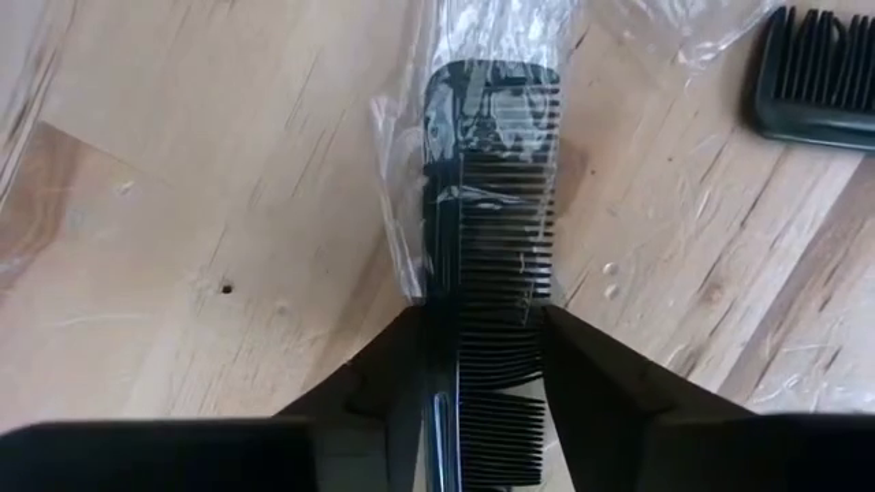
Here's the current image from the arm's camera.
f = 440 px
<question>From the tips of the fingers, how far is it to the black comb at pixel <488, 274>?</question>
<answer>Approximately 20 mm.</answer>
